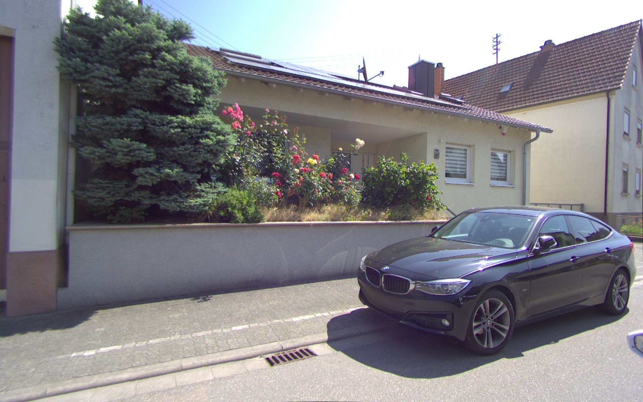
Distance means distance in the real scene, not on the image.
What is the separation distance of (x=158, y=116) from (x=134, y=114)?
16.5 inches

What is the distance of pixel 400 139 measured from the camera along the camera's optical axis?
11655 millimetres

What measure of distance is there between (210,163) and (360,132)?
615 cm

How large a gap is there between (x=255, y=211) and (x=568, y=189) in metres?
17.0

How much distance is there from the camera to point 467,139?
1150 cm

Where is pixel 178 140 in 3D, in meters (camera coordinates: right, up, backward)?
(-2.15, 0.89, -4.86)

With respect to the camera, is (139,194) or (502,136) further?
(502,136)

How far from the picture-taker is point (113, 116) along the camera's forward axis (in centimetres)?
486

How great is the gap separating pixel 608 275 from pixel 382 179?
4.44 meters

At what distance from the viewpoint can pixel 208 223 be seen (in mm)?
5343

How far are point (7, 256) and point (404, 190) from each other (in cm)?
717

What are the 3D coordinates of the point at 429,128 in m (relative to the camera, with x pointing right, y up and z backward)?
(3.45, 2.33, -10.74)

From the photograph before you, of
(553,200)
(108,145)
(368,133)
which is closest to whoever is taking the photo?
(108,145)

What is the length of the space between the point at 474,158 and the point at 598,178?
27.4ft

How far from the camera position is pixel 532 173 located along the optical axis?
1755 centimetres

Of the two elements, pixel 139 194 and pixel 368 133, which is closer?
pixel 139 194

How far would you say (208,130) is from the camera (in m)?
5.09

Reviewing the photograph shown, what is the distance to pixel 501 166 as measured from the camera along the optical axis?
1301cm

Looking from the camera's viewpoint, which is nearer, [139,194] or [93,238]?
[93,238]

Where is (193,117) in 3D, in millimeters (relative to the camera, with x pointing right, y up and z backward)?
(-1959, 1237, -4963)

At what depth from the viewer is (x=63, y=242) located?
4.33 metres

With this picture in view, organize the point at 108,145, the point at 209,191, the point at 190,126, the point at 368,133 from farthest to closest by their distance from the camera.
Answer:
the point at 368,133 > the point at 209,191 > the point at 190,126 > the point at 108,145

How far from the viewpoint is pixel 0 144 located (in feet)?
13.9
